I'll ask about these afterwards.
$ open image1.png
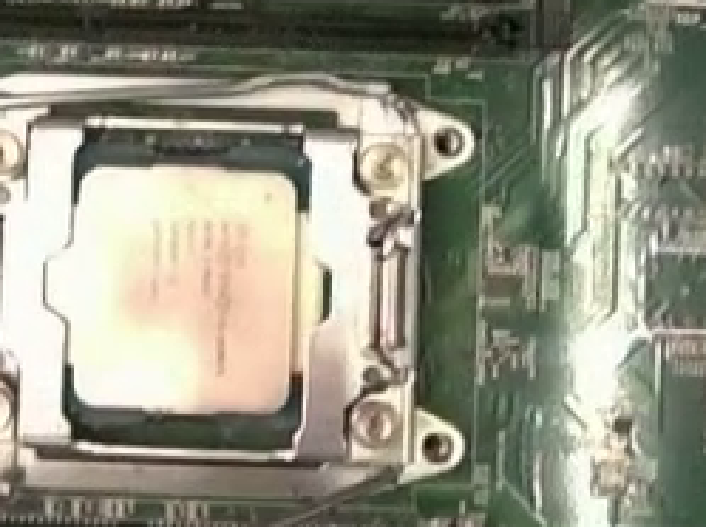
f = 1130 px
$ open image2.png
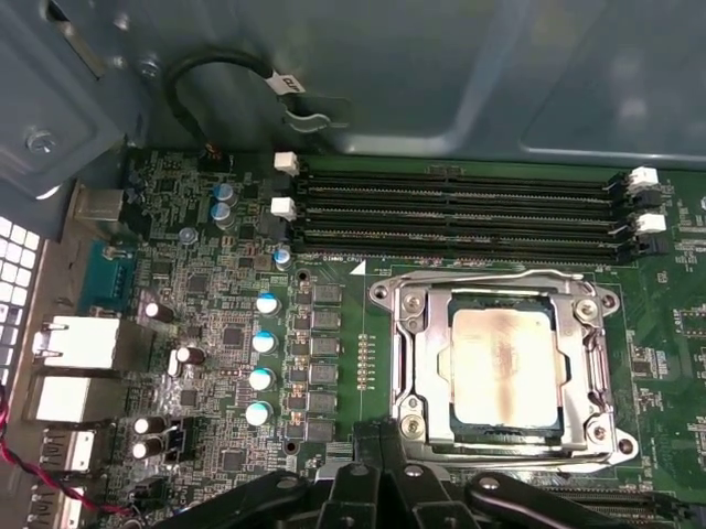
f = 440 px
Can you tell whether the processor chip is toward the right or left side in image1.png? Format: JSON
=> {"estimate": "left"}
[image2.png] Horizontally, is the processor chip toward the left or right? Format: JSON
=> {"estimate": "right"}
